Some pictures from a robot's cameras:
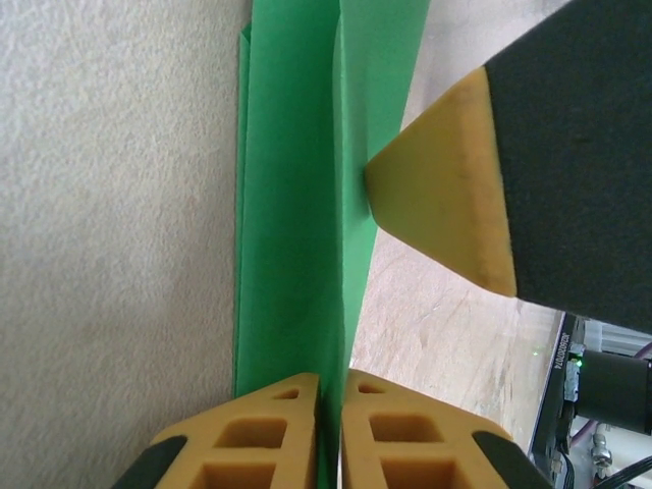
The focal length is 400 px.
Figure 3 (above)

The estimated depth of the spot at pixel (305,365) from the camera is 90 mm.
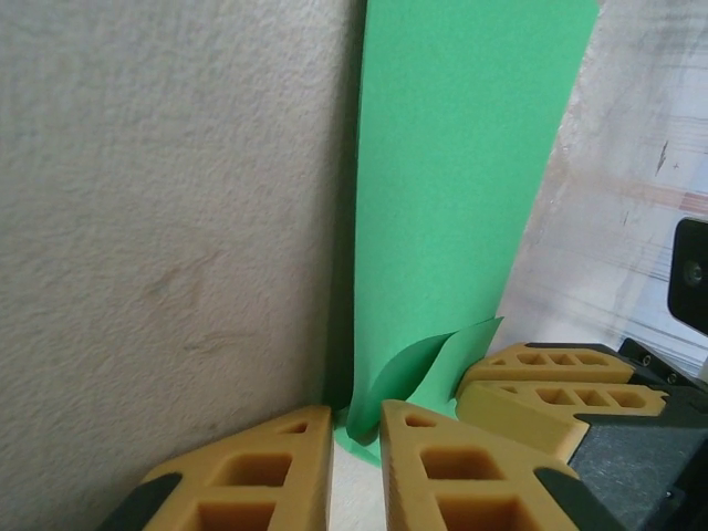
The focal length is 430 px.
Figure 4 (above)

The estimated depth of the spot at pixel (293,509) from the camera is 56 mm.
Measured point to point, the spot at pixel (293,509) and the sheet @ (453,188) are 75 mm apart.
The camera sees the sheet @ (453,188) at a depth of 102 mm.
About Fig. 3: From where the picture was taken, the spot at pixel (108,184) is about 64 mm away.
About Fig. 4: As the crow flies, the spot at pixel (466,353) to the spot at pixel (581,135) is 98 mm.
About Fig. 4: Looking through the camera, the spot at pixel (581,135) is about 169 mm away.
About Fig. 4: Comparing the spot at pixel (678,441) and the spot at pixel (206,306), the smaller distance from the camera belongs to the spot at pixel (206,306).
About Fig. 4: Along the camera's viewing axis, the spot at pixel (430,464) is 72 mm out.
